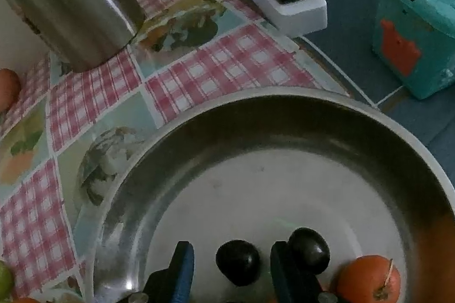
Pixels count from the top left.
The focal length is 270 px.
the dark plum range from camera (inches) ... 5.6
width (the dark plum) (inches) ... 1.1
the dark plum at (x=238, y=261)–the steel bowl at (x=426, y=160) distance (inches) ... 4.9
